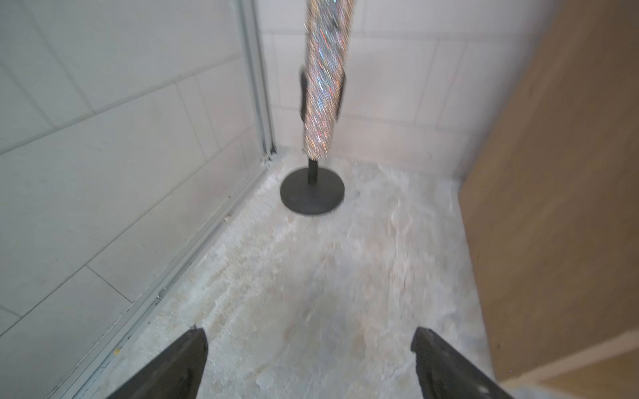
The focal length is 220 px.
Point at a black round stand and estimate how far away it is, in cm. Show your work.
Position in the image: (311, 189)
Edges: (288, 208), (336, 173)
Size in the image = sqrt((336 - 288)^2 + (208 - 173)^2) = 59 px
Real size ≈ 10.4 cm
Distance from the camera = focal length * real size / size in the image = 220 * 10.4 / 59 = 38.8 cm
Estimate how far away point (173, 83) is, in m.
0.293
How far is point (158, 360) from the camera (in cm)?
7.2
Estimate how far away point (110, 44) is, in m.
0.226
